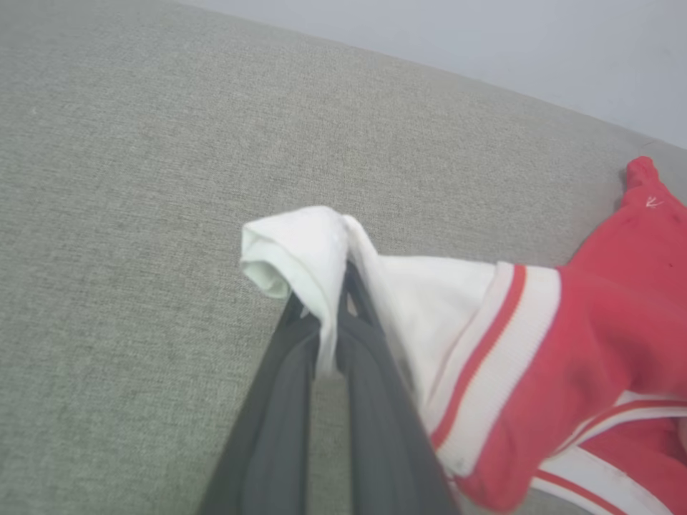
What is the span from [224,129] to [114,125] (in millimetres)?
64

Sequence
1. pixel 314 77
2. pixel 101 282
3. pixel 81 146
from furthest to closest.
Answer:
pixel 314 77
pixel 81 146
pixel 101 282

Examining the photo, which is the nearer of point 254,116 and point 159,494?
point 159,494

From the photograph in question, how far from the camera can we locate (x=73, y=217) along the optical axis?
0.164 metres

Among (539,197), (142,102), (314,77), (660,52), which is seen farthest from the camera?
(660,52)

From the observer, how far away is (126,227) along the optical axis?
0.550 feet

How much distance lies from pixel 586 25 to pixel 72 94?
2.249 feet

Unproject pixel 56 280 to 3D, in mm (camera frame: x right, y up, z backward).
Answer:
(-124, -10, -147)

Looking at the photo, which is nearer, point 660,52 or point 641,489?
point 641,489

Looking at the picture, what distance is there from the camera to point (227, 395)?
0.141 metres

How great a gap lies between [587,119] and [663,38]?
0.334m

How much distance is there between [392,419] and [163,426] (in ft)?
0.357

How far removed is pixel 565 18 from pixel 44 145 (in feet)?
2.240

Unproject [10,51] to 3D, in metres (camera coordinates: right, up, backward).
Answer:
(-0.245, 0.151, -0.237)

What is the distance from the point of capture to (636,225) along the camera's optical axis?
264mm

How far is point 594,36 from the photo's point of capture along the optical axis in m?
0.533

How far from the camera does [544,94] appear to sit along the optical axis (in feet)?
1.988

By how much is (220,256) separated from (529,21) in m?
0.617

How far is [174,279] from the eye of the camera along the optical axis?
15.9 cm

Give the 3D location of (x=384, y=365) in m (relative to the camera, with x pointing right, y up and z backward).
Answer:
(0.008, -0.021, -0.071)

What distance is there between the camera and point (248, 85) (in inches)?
10.51

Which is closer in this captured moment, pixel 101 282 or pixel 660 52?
pixel 101 282

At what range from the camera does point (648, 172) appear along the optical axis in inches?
12.07
